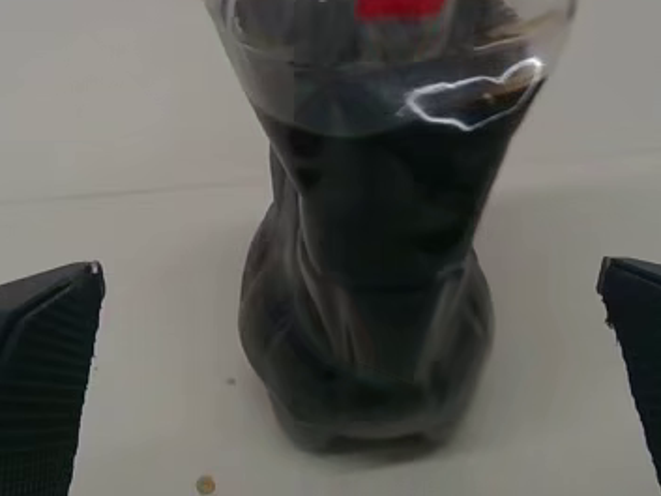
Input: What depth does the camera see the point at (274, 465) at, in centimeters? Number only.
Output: 15.8
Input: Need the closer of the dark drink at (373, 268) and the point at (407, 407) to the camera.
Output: dark drink at (373, 268)
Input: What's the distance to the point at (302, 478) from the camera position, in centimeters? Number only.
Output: 15.6
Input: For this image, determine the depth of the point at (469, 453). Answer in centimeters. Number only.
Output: 15.7
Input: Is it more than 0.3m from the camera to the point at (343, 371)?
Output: no
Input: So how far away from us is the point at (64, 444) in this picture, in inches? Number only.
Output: 3.3
